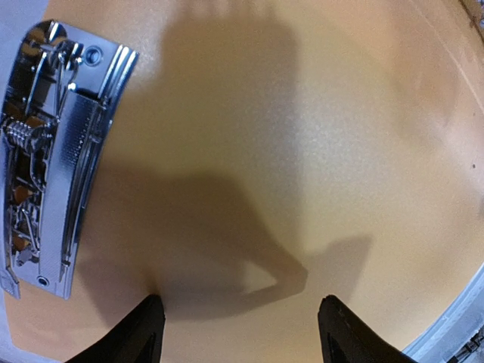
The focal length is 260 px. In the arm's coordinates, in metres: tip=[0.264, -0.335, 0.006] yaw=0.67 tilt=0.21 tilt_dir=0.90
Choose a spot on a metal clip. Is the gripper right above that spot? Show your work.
Metal clip: pixel (69, 77)
Spot straight below the gripper: (238, 301)
Gap right in the image ~ -0.046 m
Gap up in the image ~ 0.088 m
Image right, in the arm's axes = (cos(yaw), sin(yaw)) = (cos(0.67), sin(0.67)) = (0.784, 0.621)
Image up, in the arm's axes = (-sin(yaw), cos(yaw)) = (-0.621, 0.784)
Move = gap right * image right + gap up * image up = -0.046 * (0.784, 0.621) + 0.088 * (-0.621, 0.784) = (-0.091, 0.040) m
New position = tip + move = (0.264, -0.335) + (-0.091, 0.040) = (0.173, -0.295) m
Distance to move = sqrt((-0.091)**2 + 0.040**2) = 0.099 m
Lined up (within 0.02 m)? 0.099 >= 0.02, so no
